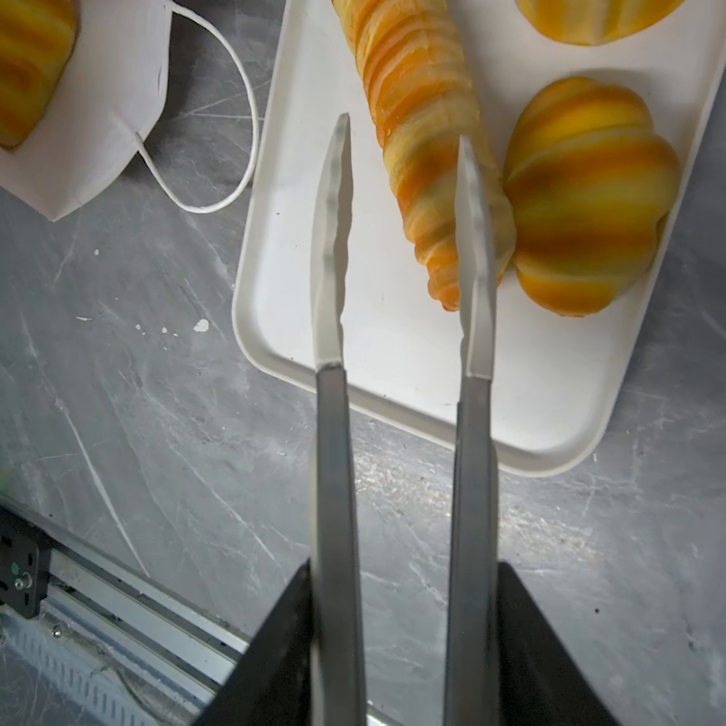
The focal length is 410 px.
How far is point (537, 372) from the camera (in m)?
0.204
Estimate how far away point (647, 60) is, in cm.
18.1
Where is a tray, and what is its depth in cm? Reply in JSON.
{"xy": [563, 359], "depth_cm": 20.0}
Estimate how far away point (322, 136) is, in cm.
24.1
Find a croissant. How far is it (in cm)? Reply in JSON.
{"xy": [402, 34], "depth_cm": 17.5}
